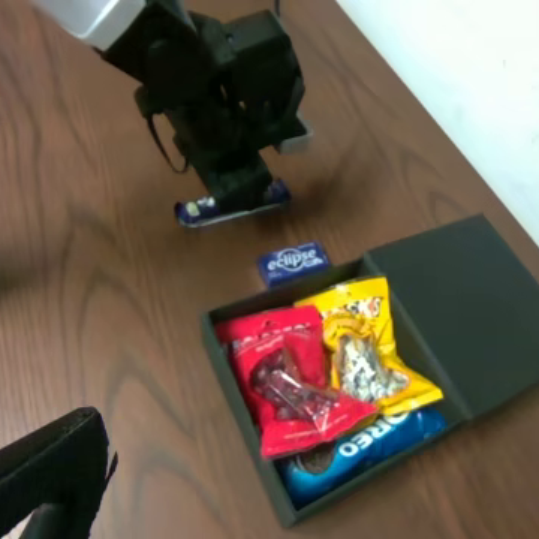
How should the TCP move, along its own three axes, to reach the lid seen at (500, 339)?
Right 6.7 inches, then down 8.2 inches, then forward 14.1 inches
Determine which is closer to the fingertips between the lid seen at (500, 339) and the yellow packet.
The yellow packet
